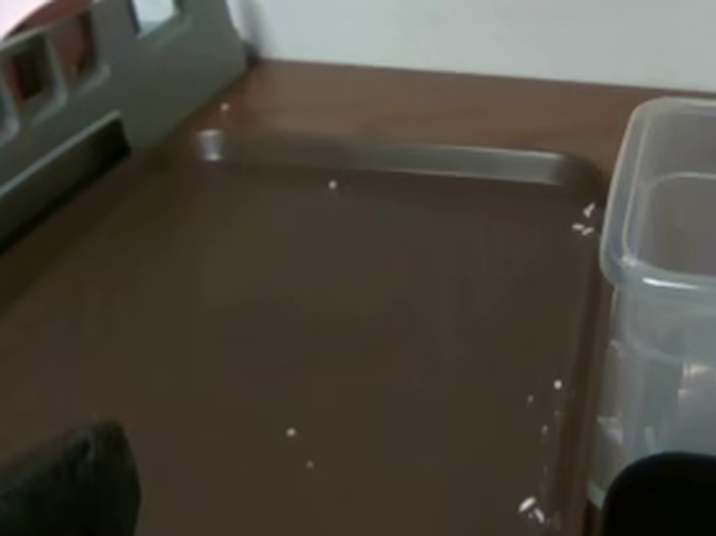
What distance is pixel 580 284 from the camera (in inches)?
15.21

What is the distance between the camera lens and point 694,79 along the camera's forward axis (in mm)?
559

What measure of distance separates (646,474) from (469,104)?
1.240ft

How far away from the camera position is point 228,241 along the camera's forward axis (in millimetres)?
456

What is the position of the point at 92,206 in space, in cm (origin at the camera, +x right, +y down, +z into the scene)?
(-14.4, -3.6, 49.6)

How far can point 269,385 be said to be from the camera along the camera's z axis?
1.183ft

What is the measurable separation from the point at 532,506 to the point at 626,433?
0.046m

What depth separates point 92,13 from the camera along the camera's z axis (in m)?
0.508

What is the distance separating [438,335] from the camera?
14.56 inches

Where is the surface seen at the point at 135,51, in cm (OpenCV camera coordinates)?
(-13.7, -13.8, 54.7)

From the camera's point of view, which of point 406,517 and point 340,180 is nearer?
point 406,517

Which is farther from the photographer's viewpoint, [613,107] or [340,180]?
[613,107]

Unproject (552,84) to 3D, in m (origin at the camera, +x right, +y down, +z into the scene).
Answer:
(0.146, -0.137, 0.595)

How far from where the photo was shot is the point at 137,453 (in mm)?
340

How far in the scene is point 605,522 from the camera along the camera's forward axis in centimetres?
24.5

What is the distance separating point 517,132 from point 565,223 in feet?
0.402

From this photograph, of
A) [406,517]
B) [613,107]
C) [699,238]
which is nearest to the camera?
[406,517]

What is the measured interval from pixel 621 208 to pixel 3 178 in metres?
0.339

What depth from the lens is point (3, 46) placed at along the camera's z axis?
45.7 cm

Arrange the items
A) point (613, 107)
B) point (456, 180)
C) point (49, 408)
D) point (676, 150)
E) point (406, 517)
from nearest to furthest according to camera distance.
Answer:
point (406, 517)
point (676, 150)
point (49, 408)
point (456, 180)
point (613, 107)

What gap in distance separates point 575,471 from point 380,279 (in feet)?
0.495

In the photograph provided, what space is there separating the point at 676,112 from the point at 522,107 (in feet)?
0.859

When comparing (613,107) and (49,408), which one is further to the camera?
(613,107)
